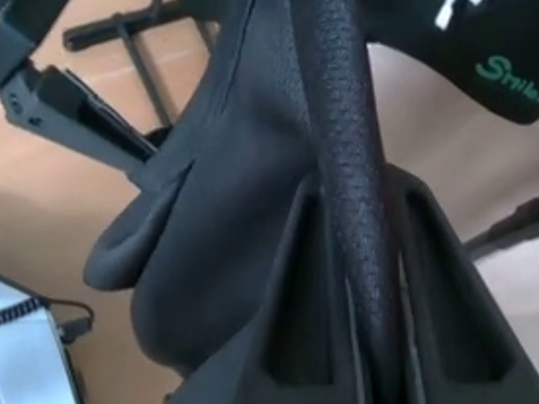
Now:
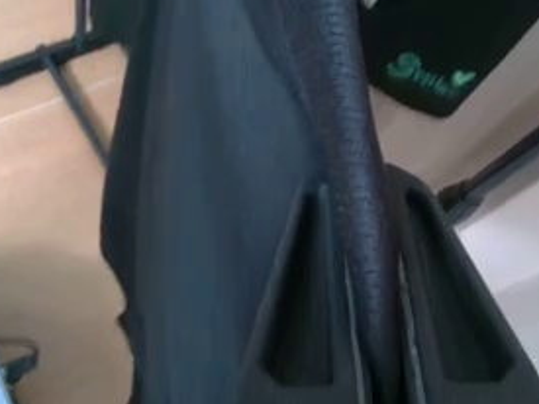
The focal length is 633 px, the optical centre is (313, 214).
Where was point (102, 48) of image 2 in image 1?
[176, 20]
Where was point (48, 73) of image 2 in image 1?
[121, 41]
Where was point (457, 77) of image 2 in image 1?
out of view
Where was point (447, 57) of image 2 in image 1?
out of view
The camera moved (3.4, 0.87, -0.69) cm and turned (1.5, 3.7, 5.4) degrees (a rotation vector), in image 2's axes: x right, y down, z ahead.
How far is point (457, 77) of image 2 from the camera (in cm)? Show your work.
In image 1: out of view, so can't triangulate
Depth ≈ 65.7 cm
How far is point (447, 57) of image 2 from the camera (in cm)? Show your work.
In image 1: out of view, so can't triangulate
Depth ≈ 63.2 cm
